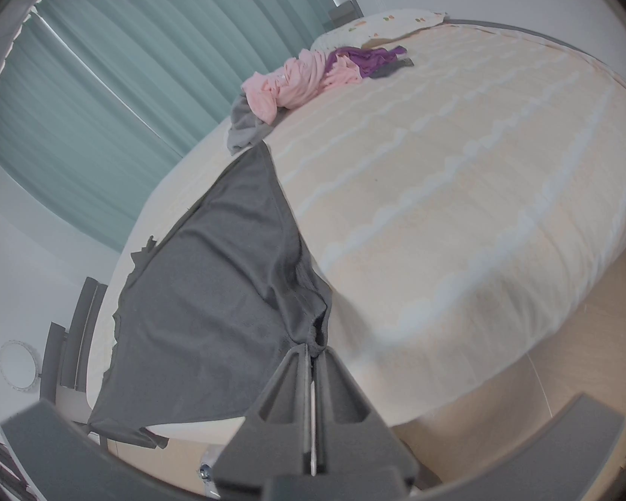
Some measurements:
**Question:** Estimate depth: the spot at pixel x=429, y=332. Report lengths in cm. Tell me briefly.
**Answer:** About 10 centimetres.

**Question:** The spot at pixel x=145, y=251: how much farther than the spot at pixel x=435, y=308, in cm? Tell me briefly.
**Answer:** Around 32 centimetres deeper.

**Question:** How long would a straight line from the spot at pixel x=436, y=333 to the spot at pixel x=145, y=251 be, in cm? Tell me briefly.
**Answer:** Estimated: 63 centimetres.

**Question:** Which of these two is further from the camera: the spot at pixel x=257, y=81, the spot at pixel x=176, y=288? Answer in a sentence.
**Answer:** The spot at pixel x=257, y=81 is more distant.

